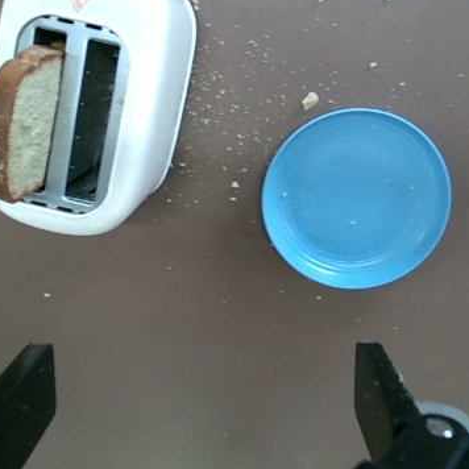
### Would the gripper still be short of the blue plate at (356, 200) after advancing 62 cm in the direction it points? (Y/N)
N

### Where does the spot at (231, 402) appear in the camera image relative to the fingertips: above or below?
below

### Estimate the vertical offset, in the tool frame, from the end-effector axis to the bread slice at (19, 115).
7.7 cm up

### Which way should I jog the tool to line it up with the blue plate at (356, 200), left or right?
right

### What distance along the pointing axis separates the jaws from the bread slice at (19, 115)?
~17.7 cm

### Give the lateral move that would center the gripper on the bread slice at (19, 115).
13.5 cm to the left

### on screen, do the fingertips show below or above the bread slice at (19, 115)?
below

